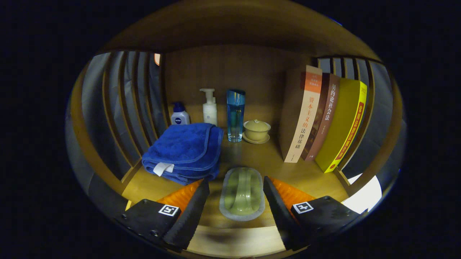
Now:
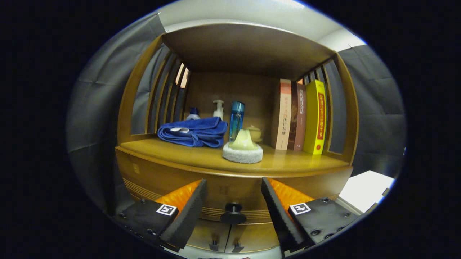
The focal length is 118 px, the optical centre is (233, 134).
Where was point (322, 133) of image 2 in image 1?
[343, 153]
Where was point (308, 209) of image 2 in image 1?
on the gripper
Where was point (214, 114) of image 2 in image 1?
[204, 109]
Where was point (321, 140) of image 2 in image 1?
[339, 159]
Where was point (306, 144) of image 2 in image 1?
[321, 156]
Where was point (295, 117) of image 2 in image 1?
[317, 123]
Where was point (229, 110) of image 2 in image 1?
[224, 101]
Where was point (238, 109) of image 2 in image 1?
[236, 103]
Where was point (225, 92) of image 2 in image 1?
[216, 74]
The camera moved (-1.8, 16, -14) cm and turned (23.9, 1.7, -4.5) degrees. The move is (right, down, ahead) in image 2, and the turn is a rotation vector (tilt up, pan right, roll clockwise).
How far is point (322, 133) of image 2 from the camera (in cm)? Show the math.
In image 1: (343, 153)
Lens distortion: too large to triangulate
Depth by eye ≈ 30.4 cm
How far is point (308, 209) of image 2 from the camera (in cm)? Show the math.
In image 1: it moves with the camera, so can't triangulate
Depth by eye ≈ 5.5 cm
